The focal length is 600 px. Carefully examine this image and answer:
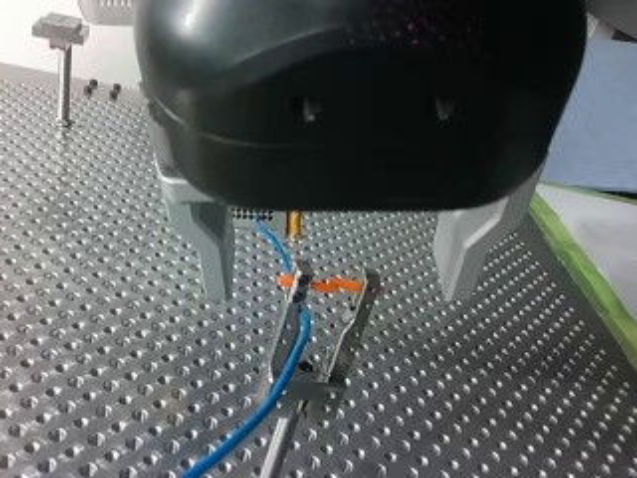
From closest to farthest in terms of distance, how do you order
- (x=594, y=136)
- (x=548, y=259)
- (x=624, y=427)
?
(x=624, y=427) < (x=548, y=259) < (x=594, y=136)

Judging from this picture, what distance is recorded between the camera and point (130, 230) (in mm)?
504

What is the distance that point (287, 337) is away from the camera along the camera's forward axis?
0.212m

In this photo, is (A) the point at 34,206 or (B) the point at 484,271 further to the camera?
(B) the point at 484,271

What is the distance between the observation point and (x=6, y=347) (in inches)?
14.05

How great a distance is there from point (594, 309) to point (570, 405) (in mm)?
170

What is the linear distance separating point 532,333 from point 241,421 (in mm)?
285

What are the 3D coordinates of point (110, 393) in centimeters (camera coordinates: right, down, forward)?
(-12.2, 9.0, 34.7)

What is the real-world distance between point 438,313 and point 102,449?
0.301m

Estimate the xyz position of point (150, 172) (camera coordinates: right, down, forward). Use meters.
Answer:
(-0.170, -0.067, 0.605)

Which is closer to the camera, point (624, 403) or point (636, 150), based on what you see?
point (624, 403)

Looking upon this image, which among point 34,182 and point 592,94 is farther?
point 592,94

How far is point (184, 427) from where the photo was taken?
340mm

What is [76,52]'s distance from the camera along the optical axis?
775mm

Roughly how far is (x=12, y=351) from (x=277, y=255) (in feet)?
0.759

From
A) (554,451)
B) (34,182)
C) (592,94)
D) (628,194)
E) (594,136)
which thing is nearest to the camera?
(554,451)

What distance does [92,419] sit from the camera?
0.328m

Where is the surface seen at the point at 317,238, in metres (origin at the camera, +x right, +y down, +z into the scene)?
(-0.001, -0.001, 0.576)

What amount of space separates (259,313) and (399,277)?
0.153 m

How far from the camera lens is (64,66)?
62.4 cm

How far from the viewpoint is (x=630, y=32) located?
1.263 metres

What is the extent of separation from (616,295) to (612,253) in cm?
11.0

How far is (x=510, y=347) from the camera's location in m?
0.498
